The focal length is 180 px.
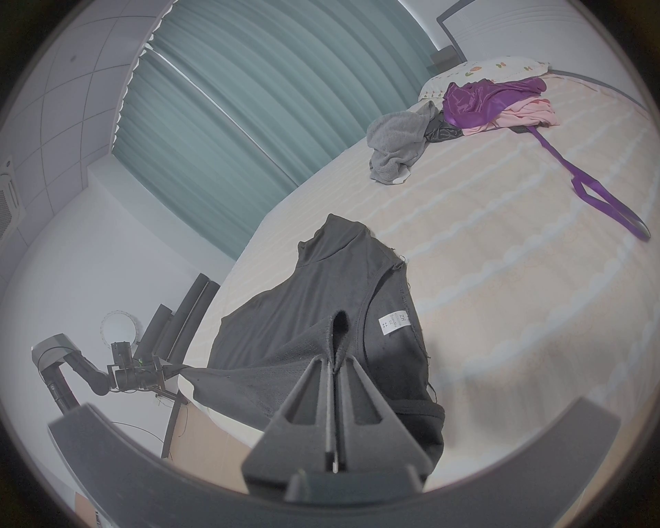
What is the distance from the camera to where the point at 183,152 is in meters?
1.430

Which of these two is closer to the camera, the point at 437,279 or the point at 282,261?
the point at 437,279

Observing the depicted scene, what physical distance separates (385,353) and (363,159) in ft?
2.404

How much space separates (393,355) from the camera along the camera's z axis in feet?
0.506

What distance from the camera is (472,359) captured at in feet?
0.371

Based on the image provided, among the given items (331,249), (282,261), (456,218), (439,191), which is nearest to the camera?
(456,218)

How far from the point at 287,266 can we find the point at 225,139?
180.9cm

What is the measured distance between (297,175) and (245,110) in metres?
0.799

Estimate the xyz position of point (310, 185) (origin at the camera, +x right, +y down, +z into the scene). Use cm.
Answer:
(-12.5, -50.7, 109.0)

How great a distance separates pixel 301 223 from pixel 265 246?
0.280 meters

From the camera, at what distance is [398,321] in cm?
17.5

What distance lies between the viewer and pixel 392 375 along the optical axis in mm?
141

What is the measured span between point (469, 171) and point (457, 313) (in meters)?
0.254

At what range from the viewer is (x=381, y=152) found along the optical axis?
14.22 inches

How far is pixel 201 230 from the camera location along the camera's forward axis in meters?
2.124

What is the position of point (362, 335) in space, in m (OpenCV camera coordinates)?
(0.038, 0.081, 0.192)

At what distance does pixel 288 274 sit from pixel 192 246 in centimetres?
240.0

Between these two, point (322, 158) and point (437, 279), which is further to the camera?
point (322, 158)

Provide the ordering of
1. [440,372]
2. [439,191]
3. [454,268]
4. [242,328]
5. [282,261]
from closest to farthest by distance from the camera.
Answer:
[440,372] < [454,268] < [439,191] < [242,328] < [282,261]

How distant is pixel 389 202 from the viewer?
1.103 ft

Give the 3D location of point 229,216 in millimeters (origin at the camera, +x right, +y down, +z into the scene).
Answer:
(-1309, -618, 2100)

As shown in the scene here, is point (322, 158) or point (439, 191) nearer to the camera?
point (439, 191)

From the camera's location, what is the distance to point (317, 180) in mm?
1047
